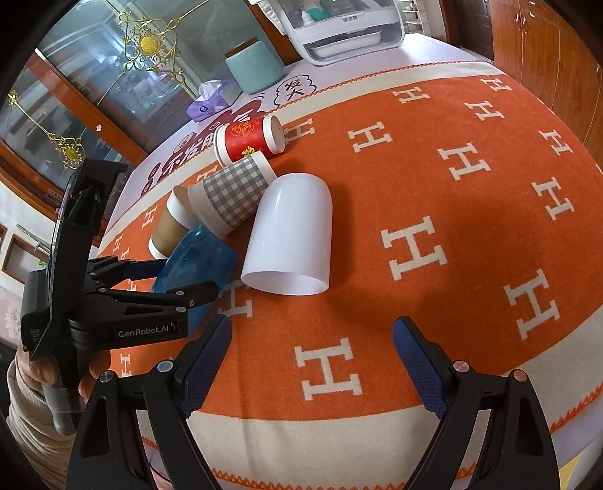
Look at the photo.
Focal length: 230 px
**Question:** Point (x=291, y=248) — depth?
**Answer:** The camera is 15.5 centimeters from point (x=291, y=248).

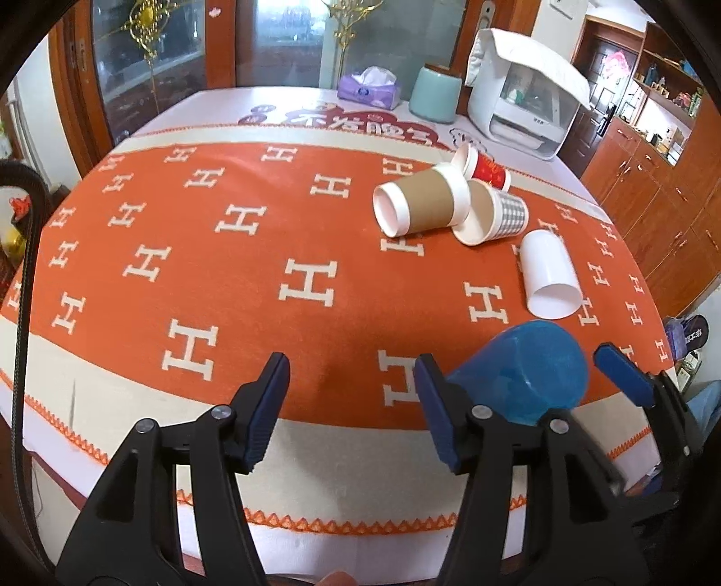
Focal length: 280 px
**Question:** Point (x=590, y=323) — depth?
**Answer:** The camera is 26.4 centimeters from point (x=590, y=323).

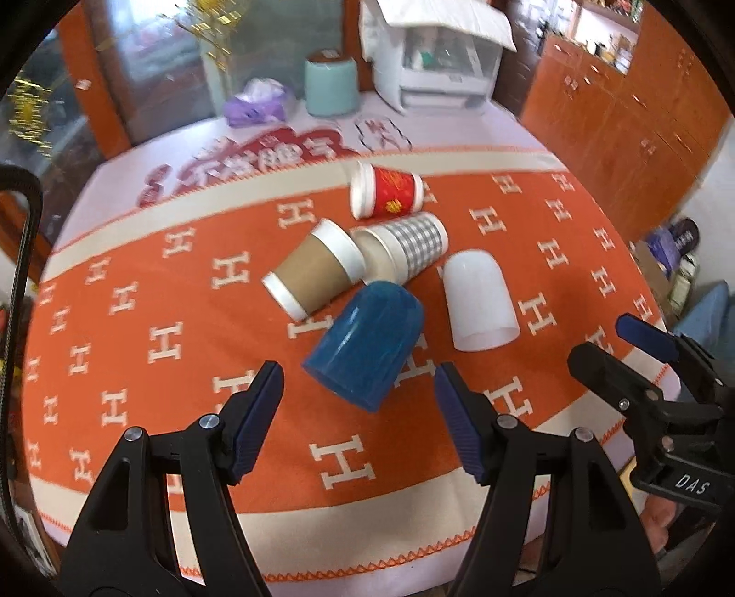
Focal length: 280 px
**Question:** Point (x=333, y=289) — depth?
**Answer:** The camera is 26.7 centimeters from point (x=333, y=289).

